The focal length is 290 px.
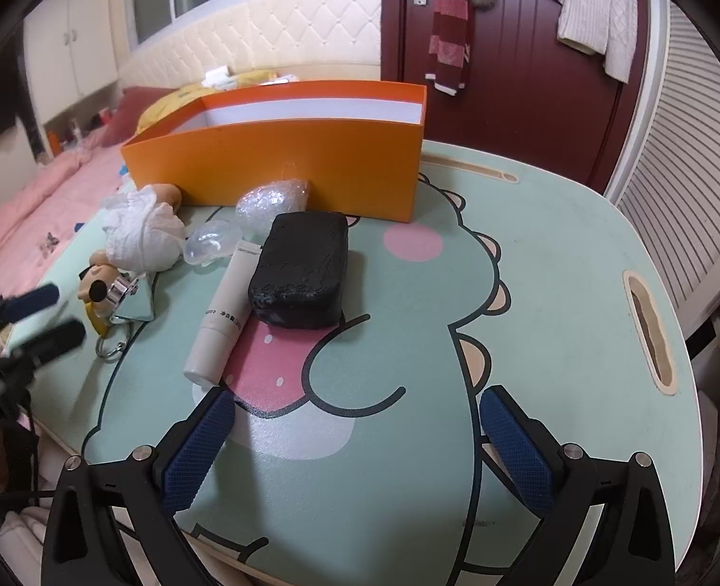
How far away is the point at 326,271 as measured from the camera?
121 millimetres

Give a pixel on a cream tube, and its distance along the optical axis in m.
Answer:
(225, 315), 0.121 m

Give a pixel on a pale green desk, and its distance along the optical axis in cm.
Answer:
[570, 277], 16.1 cm

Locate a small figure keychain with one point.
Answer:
(104, 291)

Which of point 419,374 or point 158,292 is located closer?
point 419,374

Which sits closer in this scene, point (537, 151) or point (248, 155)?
point (248, 155)

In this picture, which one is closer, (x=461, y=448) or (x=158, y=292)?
(x=461, y=448)

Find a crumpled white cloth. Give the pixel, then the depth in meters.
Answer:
(141, 233), 0.135 meters

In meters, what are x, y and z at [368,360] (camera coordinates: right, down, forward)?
(0.004, 0.030, 0.127)

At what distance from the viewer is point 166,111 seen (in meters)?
0.762

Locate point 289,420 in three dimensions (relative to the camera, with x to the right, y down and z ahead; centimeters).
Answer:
(-2.9, 5.2, 11.0)

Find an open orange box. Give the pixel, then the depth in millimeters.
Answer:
[281,168], 166 millimeters

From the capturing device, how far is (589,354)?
0.410ft

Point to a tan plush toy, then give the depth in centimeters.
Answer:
(167, 193), 17.5 centimeters

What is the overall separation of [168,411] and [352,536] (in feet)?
0.319

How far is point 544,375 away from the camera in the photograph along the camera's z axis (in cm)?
12.0

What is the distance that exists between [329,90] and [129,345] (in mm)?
258

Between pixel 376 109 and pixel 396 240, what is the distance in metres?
0.147

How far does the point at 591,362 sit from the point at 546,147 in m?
0.871

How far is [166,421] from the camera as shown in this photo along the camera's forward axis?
0.104 m

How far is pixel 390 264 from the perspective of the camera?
16.4 centimetres

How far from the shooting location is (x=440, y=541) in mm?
77

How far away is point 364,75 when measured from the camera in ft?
2.543
